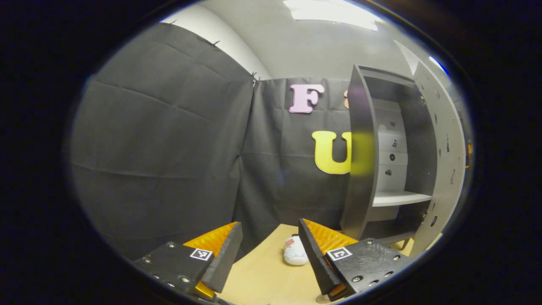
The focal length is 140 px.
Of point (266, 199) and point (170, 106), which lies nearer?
point (170, 106)

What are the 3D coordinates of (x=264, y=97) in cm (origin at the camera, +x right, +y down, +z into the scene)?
(-5.8, -59.0, 114.0)

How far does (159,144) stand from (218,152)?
416 millimetres

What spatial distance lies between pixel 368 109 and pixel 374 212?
59.0cm

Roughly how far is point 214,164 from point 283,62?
2.502 metres

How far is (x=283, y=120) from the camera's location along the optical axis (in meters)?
1.039

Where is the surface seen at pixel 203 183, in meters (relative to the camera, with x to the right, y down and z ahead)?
(-0.404, 0.196, 0.725)

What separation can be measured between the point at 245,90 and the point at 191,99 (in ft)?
2.026

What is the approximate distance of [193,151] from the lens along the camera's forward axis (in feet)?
2.206

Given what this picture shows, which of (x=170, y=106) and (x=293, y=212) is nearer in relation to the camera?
(x=170, y=106)

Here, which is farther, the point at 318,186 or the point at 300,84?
the point at 300,84

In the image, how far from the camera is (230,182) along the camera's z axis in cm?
94.5

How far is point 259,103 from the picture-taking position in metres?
1.135

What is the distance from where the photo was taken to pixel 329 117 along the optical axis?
924 mm

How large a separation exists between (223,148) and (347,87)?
119.3 cm

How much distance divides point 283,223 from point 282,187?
32.1 cm

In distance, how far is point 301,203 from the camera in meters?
0.871

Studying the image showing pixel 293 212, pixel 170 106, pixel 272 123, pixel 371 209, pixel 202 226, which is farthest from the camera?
pixel 272 123

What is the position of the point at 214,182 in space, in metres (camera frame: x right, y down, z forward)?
(-0.364, 0.208, 0.804)

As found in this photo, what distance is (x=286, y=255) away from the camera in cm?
40.6

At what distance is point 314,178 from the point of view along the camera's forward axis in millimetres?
868

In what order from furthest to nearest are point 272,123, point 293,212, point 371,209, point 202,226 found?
point 272,123 → point 293,212 → point 202,226 → point 371,209

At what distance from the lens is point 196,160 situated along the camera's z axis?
0.693 m
